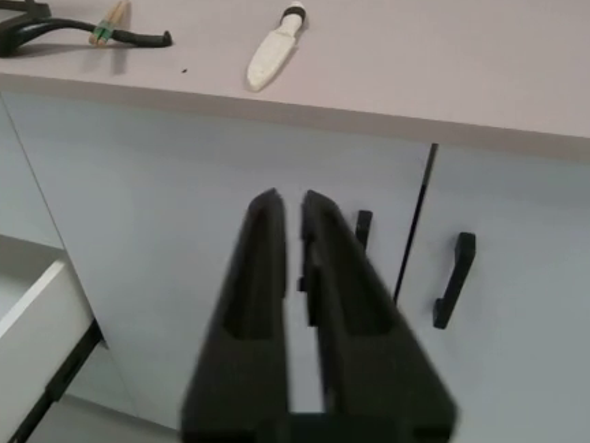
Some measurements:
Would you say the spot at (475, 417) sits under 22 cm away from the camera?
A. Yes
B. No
B. No
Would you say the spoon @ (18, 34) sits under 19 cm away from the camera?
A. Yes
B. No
B. No
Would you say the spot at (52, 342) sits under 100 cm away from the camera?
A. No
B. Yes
B. Yes
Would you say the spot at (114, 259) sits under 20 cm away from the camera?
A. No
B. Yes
A. No
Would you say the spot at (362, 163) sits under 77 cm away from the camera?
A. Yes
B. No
A. Yes
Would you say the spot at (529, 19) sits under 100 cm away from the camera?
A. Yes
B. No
A. Yes
